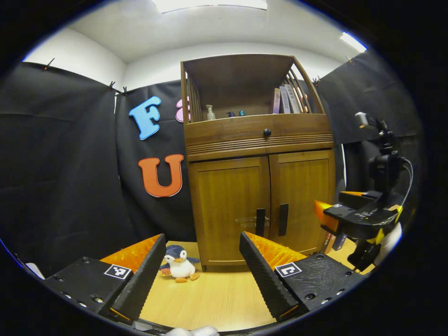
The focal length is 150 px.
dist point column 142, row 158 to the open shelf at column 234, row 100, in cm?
That's roughly 71.9 centimetres.
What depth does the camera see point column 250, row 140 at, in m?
It's roughly 0.467 metres from the lens.
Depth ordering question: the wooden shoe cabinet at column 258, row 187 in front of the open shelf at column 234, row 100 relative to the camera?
Yes
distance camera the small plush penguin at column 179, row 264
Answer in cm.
45.9 centimetres or so.
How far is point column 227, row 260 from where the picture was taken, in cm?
It's 51.8 centimetres away.
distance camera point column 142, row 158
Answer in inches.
About 34.2 inches.
